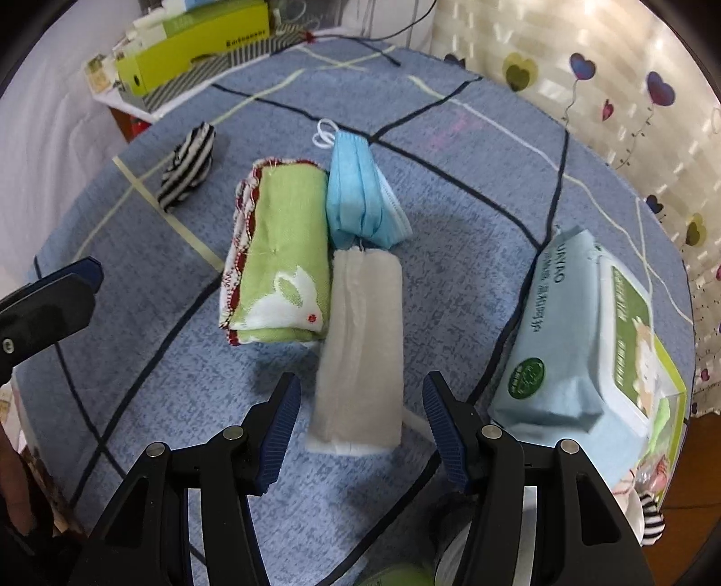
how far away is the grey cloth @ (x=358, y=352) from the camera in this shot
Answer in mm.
It's about 123 mm away.
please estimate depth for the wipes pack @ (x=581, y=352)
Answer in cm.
I'd estimate 9.5 cm.
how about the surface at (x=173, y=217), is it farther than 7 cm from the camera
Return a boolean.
True
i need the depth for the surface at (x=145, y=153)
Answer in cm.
Looks like 19.8 cm.
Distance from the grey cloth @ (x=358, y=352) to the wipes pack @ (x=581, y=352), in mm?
My estimate is 106 mm.
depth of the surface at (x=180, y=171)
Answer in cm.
Close to 15.6 cm.
